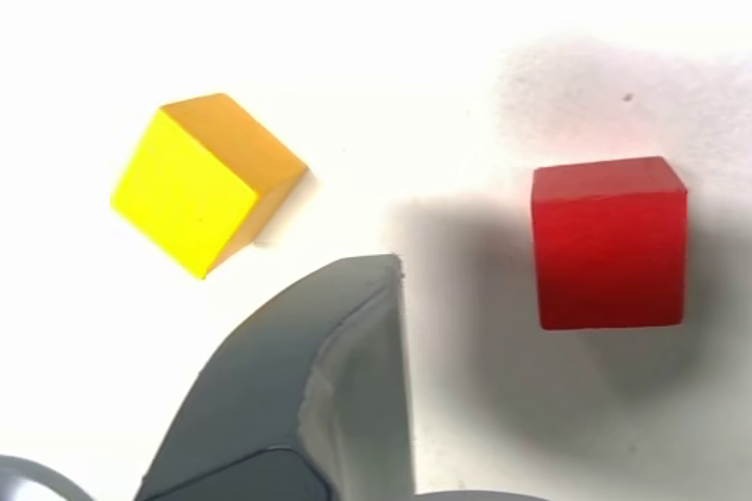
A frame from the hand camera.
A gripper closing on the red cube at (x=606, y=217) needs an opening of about 3.9 cm.
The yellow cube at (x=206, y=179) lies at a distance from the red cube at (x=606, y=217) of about 11.7 cm.
